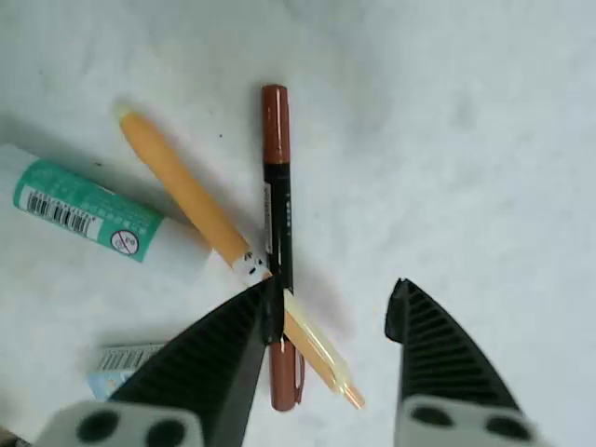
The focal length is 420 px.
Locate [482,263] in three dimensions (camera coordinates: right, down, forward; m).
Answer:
(0.072, 0.016, 0.175)

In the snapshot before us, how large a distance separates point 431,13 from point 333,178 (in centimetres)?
6.5

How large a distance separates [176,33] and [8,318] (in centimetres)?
14.2

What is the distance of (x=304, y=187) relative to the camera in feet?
0.532

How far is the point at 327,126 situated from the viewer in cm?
15.4

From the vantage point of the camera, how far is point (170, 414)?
0.249 ft

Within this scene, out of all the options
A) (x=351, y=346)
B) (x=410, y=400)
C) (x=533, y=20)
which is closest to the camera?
(x=410, y=400)

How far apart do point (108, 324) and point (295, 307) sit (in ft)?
0.271

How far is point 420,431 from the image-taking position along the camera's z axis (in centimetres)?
7.2

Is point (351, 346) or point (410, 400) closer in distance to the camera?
point (410, 400)

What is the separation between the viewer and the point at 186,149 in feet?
0.513

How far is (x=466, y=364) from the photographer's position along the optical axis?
0.092 m

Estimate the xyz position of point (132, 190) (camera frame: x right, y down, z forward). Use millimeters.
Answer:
(-68, -13, 162)

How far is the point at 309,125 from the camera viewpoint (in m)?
0.154

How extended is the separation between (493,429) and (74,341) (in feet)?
0.585

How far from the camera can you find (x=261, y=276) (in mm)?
171

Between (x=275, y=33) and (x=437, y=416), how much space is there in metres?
0.124

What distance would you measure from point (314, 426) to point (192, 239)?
0.112 m

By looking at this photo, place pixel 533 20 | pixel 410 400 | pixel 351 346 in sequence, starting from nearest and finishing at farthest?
pixel 410 400
pixel 533 20
pixel 351 346

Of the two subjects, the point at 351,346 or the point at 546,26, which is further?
the point at 351,346

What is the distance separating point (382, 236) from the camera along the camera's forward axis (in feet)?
0.557

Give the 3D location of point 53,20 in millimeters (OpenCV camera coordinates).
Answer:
(-85, -68, 140)
